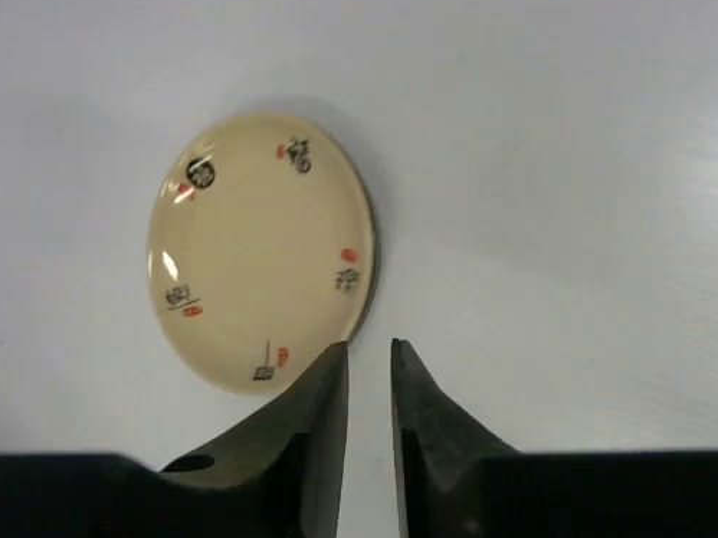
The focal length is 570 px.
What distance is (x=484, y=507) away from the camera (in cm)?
3.1

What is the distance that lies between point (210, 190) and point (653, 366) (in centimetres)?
25.7

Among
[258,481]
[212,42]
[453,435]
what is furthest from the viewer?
[212,42]

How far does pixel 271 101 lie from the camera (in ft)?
1.118

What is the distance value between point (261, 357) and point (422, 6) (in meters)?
0.209

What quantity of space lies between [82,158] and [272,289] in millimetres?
187

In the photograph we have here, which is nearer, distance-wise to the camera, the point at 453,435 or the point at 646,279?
the point at 453,435

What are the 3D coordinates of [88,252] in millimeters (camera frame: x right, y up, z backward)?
(-184, 11, -396)

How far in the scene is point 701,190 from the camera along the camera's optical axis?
243mm

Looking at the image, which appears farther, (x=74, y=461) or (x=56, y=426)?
(x=56, y=426)

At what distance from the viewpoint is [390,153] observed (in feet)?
1.006

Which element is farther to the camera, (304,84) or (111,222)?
(111,222)

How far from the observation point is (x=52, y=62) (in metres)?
0.423

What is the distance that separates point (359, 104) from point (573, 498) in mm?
304

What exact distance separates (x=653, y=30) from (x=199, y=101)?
0.851 ft

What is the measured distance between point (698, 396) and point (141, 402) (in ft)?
1.041

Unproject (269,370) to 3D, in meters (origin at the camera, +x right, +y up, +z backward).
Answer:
(-0.048, -0.055, -0.312)

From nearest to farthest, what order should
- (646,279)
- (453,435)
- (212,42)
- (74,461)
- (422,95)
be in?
1. (74,461)
2. (453,435)
3. (646,279)
4. (422,95)
5. (212,42)

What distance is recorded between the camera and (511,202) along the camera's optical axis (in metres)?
0.278

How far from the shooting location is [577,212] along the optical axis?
264 millimetres

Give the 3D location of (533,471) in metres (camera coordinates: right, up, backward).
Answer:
(0.010, -0.012, -0.032)

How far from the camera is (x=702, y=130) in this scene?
0.801 ft

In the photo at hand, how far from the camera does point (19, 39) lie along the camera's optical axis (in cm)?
44.0
